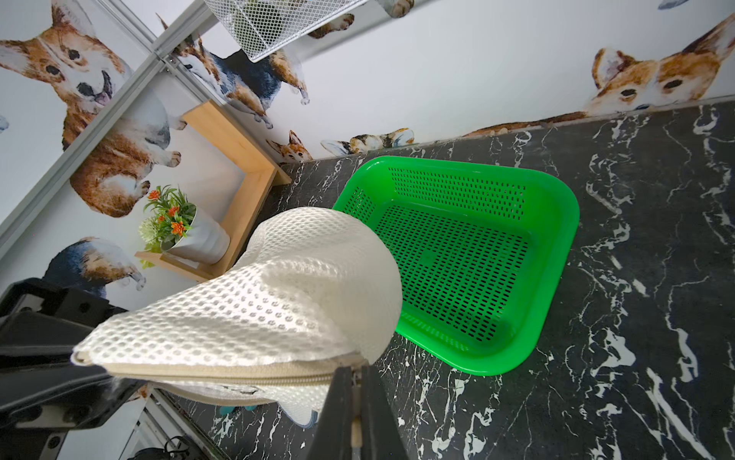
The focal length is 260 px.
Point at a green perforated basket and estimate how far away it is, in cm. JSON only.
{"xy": [476, 227], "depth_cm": 45.9}
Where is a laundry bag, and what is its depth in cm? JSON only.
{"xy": [249, 339], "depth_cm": 10.7}
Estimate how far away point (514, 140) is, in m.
0.509
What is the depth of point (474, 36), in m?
0.435
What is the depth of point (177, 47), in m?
0.653
